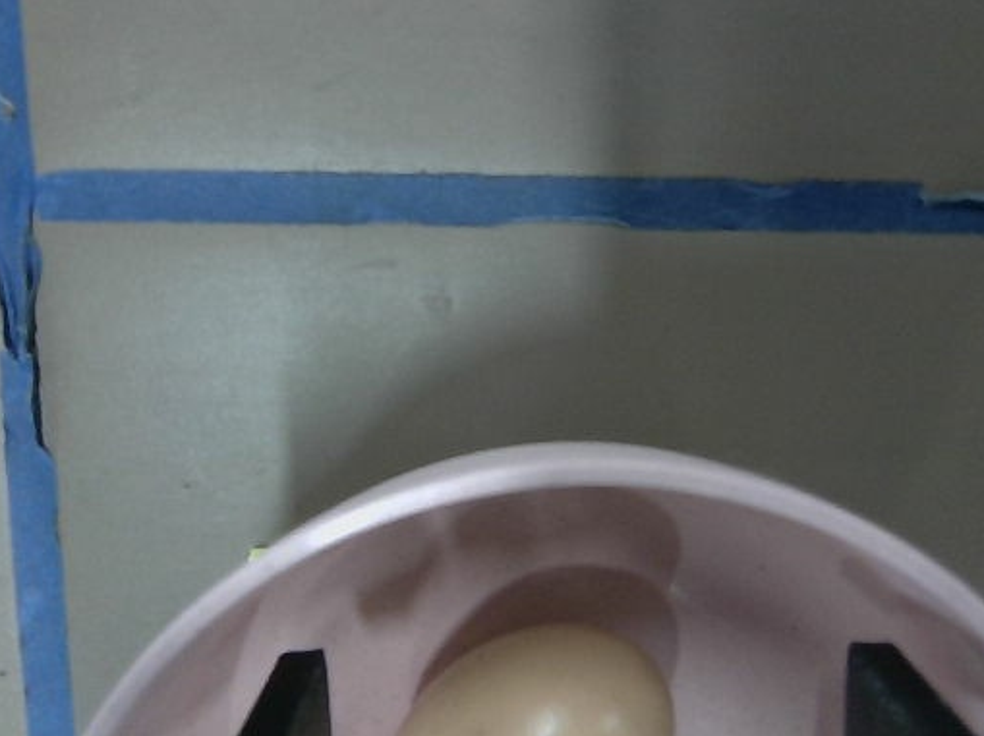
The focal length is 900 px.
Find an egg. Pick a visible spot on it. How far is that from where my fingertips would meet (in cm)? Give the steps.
Where the fingertips would meet: at (581, 676), depth ≈ 16.0 cm
Egg: at (536, 731), depth ≈ 14.7 cm
Ahead = object depth - fingertip depth = 14.7 - 16.0 = -1.3 cm
Right of the fingertips ≈ -0.8 cm
Down from the fingertips ≈ 0.4 cm
Total distance = √(ahead² + right² + down²) = √((-1.3)² + (-0.8)² + 0.4²) = 1.6 cm
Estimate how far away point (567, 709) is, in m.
0.15
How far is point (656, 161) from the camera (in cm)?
17.3
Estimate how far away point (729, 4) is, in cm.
16.8
